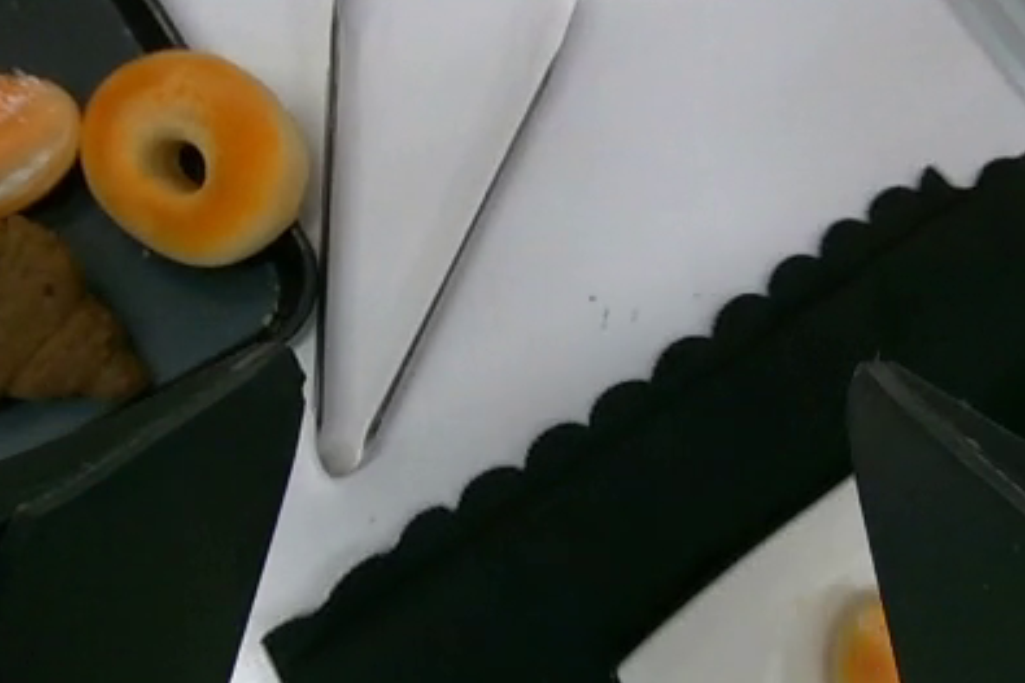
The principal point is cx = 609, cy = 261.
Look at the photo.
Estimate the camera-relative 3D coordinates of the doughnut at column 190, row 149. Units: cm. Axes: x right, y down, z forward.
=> (-17.5, -4.7, 42.5)
